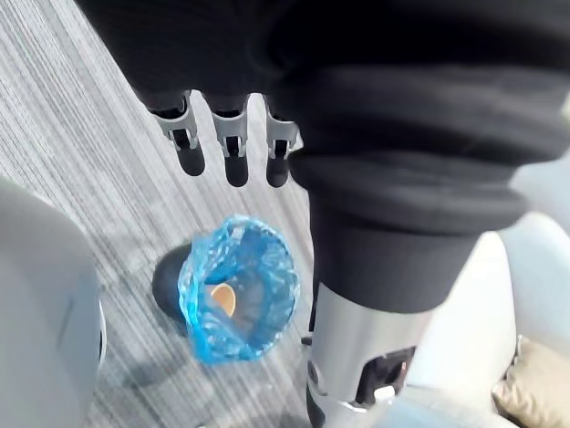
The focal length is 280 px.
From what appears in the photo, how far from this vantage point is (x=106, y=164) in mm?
546

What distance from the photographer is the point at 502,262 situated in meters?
0.727

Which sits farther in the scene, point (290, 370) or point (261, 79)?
point (290, 370)

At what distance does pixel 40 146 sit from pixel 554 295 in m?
1.364

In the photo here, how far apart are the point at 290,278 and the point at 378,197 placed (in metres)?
0.523

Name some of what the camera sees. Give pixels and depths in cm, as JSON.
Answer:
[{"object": "blue bag", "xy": [237, 298], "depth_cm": 62.7}]

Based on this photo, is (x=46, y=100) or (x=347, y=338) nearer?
(x=347, y=338)

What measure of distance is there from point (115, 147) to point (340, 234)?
61.8 centimetres

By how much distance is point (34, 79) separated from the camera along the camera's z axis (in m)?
0.498

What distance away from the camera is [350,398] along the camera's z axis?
0.100 m

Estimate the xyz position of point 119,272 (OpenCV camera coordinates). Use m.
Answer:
(-0.319, 0.113, 0.537)

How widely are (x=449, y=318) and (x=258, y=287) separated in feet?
1.528

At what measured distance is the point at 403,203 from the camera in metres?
0.059

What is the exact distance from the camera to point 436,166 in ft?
0.190

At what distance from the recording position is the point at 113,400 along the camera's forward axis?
507 mm

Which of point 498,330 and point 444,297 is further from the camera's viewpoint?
point 498,330

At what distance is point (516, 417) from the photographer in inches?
24.78

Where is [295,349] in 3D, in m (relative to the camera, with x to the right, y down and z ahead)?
(0.028, 0.384, 0.769)
